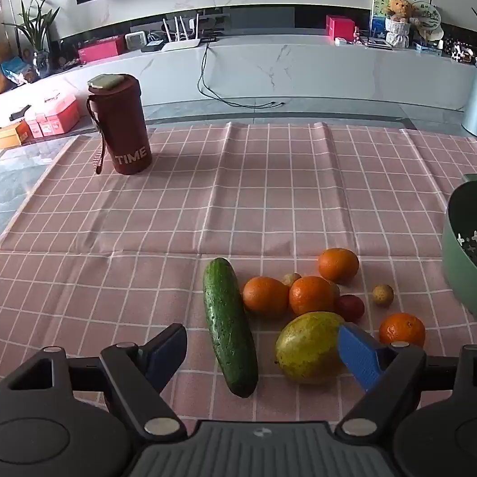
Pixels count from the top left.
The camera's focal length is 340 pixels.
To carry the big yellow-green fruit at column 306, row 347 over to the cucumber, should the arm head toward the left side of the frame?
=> yes
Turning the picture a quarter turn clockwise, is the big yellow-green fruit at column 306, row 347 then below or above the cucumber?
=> below
